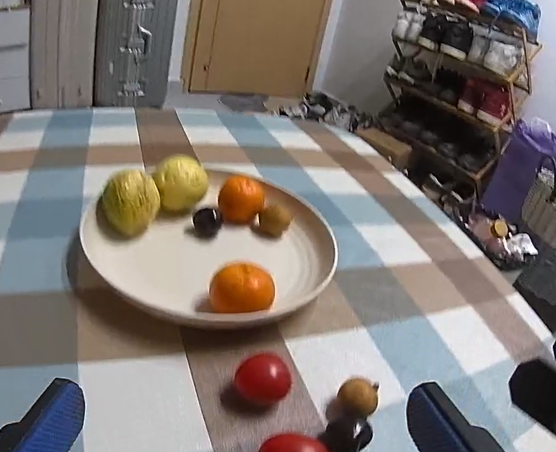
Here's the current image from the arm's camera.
Give me the depth of point (503, 399). Answer in a sentence.
Answer: From the viewpoint of this photo, point (503, 399) is 10.7 inches away.
How far apart, point to point, are point (265, 43) and point (503, 399)? Answer in a sentence.
Answer: distance from point (265, 43) to point (503, 399) is roughly 110.8 inches
How much extra depth does point (242, 167) have over point (260, 355)? Answer in a sentence.
Answer: The depth gap between point (260, 355) and the farther point (242, 167) is 11.4 inches.
Distance of point (53, 311) from the lens? Answer in a sentence.
Answer: The camera sees point (53, 311) at a depth of 9.8 inches.
For this image, determine the depth of point (265, 43). Answer in a sentence.
Answer: The distance between the lens and point (265, 43) is 104.0 inches.
Distance from point (260, 355) to point (165, 6)? Answer in a sentence.
Answer: A straight line from point (165, 6) to point (260, 355) would be 73.1 inches long.
